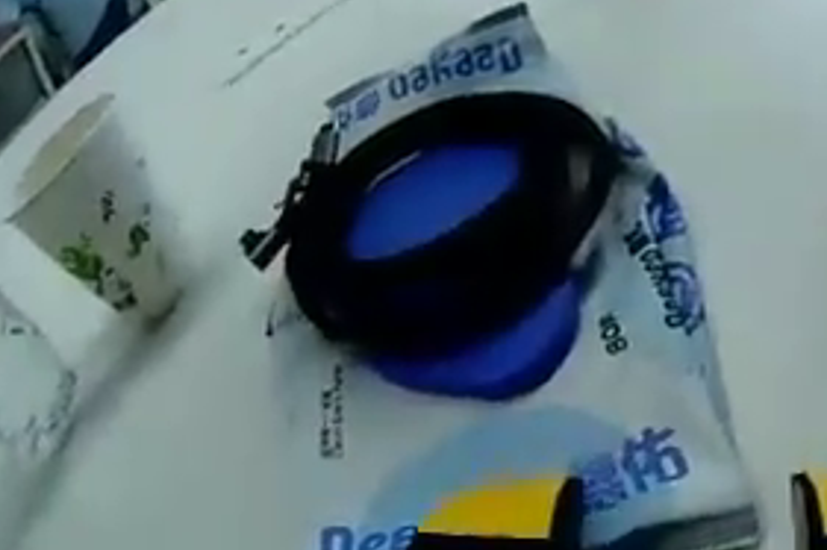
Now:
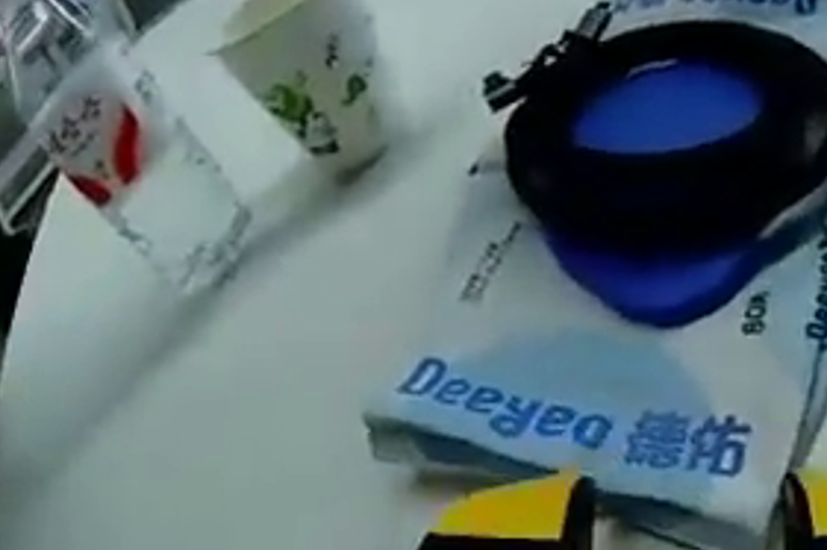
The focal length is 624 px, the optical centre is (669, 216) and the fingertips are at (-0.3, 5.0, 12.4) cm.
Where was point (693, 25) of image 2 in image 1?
[416, 116]
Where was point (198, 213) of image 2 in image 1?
[26, 382]
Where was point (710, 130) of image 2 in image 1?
[478, 200]
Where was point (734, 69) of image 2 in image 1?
[476, 139]
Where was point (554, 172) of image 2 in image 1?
[344, 301]
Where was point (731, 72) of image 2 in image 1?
[475, 142]
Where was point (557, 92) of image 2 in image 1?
[317, 224]
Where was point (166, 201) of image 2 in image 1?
out of view
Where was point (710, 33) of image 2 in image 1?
[438, 117]
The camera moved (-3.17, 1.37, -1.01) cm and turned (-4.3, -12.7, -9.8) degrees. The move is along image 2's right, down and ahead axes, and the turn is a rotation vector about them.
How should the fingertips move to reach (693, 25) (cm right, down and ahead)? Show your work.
Same point in image 1: (416, 116)
Lens distortion: too large to triangulate
Estimated depth: about 22.2 cm
Right of the camera: about 0.9 cm
Down from the camera: about -7.0 cm
Offset = (right, down, depth) - fingertips = (0.9, -7.0, 22.2) - (-0.3, 5.0, 12.4) = (1.2, -12.0, 9.8) cm
Would closing now pinch that exact spot? no
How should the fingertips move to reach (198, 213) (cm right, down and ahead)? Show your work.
Same point in image 1: (26, 382)
Lens distortion: too large to triangulate
Estimated depth: about 20.9 cm
Right of the camera: about -20.0 cm
Down from the camera: about -0.1 cm
Offset = (right, down, depth) - fingertips = (-20.0, -0.1, 20.9) - (-0.3, 5.0, 12.4) = (-19.7, -5.1, 8.5) cm
Would closing now pinch that exact spot? no
